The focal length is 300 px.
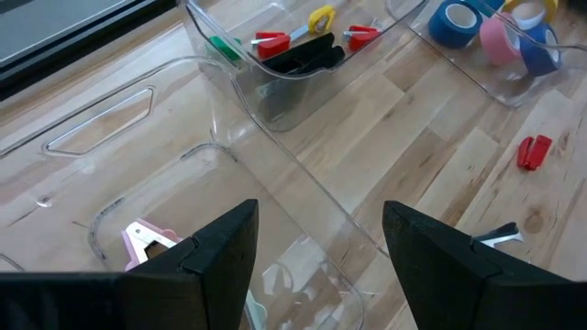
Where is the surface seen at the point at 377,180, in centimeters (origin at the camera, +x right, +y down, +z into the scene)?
(8.7, 1.3, 31.7)

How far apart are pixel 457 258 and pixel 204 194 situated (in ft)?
0.82

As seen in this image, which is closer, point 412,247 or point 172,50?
point 412,247

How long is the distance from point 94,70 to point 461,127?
426mm

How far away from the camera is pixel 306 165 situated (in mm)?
312

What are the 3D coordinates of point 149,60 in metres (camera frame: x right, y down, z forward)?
(-0.164, -0.121, 0.332)

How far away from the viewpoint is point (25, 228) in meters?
0.25

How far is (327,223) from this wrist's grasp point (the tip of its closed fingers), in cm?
18.7

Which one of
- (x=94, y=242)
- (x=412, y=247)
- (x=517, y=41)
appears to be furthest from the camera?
(x=517, y=41)

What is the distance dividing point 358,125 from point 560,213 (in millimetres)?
252

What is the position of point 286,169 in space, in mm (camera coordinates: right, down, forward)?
(-9, 1, 307)

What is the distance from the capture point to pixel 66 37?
322mm

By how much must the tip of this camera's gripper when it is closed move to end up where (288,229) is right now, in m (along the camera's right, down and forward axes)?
(-0.017, 0.040, 0.175)

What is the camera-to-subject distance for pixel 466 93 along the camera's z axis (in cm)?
38.1

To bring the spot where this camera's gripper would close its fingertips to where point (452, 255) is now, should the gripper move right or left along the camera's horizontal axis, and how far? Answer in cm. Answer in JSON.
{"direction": "right", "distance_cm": 2.6}

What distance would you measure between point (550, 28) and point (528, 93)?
87 millimetres

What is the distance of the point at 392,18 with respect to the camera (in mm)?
415

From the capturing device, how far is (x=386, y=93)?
36.3 centimetres

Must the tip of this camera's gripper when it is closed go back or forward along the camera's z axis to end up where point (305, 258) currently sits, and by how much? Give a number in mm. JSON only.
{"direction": "forward", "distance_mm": 167}

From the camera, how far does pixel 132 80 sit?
320mm

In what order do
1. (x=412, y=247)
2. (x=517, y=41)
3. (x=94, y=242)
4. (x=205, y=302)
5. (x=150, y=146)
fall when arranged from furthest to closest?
(x=517, y=41)
(x=150, y=146)
(x=94, y=242)
(x=412, y=247)
(x=205, y=302)

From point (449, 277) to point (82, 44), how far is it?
40.7 cm

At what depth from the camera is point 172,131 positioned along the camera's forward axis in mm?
304

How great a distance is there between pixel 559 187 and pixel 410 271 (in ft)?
1.25

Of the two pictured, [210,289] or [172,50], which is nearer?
[210,289]

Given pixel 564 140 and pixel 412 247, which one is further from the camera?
pixel 564 140

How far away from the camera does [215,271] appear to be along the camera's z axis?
6.4cm
